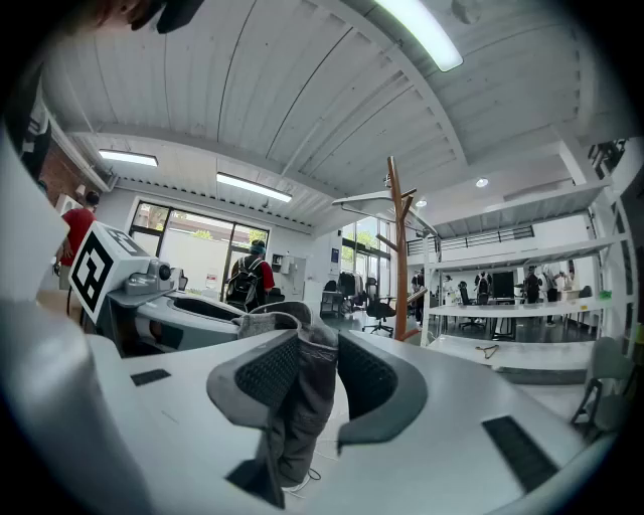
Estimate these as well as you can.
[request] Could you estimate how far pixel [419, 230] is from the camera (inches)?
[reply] About 21.1 inches
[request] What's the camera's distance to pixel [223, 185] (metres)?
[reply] About 2.736 metres
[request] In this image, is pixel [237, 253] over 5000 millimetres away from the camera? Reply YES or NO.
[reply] NO
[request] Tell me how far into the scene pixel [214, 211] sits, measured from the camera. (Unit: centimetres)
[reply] About 329.0 centimetres
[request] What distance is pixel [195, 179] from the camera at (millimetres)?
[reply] About 2451 millimetres
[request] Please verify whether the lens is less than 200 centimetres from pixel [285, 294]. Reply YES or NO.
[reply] NO
